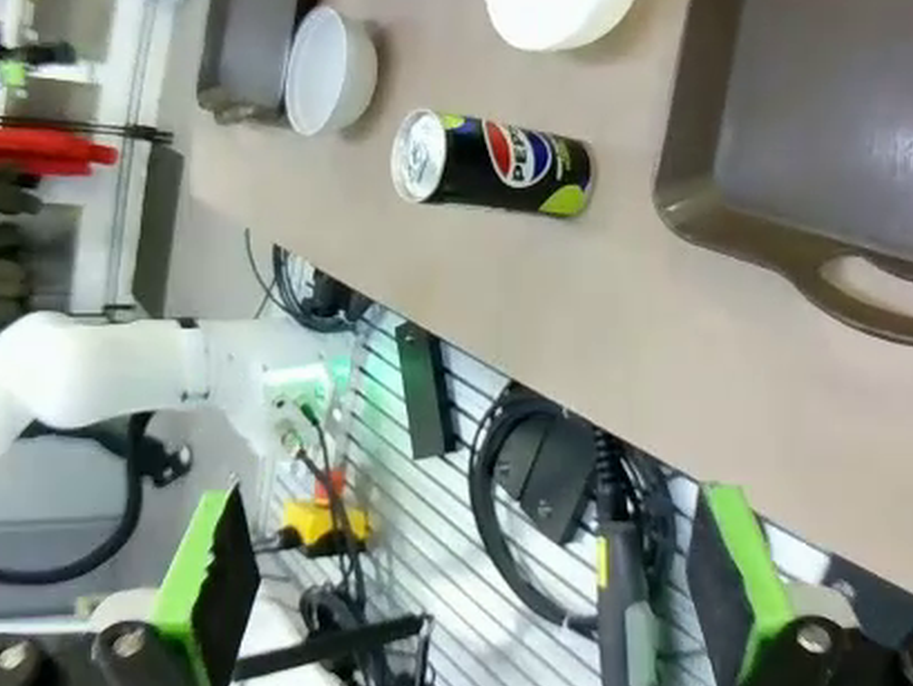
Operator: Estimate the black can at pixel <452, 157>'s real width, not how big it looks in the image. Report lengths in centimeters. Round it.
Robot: 5
